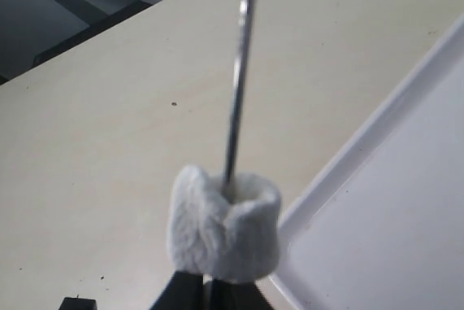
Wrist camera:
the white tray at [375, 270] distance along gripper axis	12.3 centimetres
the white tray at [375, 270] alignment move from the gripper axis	Right 10.8 centimetres, then down 7.6 centimetres
